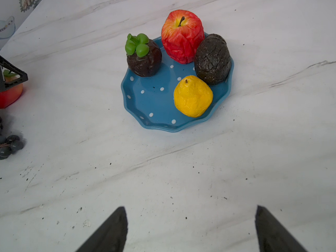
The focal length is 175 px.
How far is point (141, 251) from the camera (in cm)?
22.6
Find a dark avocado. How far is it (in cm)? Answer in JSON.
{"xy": [213, 58], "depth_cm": 24.7}
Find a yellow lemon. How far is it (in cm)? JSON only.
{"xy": [192, 96], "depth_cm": 23.7}
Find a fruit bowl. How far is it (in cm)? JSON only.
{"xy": [162, 127], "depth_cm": 26.5}
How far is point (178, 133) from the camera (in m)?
0.28
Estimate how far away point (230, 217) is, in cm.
22.0
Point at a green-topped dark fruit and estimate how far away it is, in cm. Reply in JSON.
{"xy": [143, 56], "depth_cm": 28.7}
